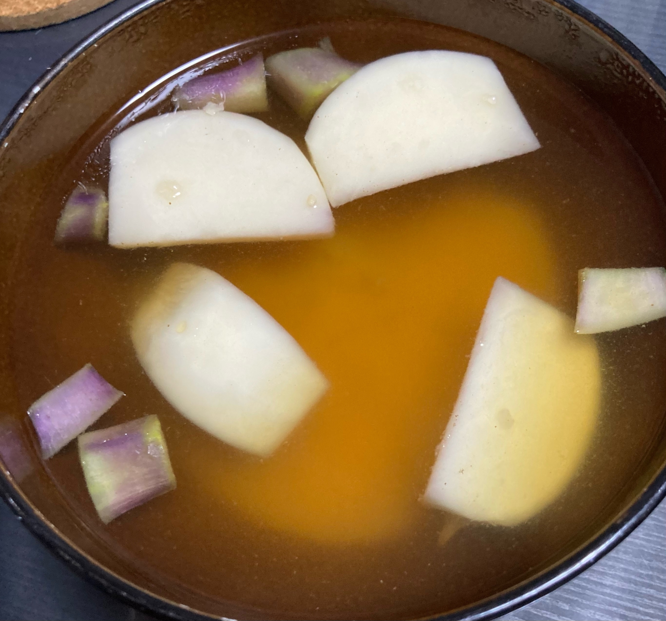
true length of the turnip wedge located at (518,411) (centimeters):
4.0
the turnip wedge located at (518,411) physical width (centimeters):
2.5
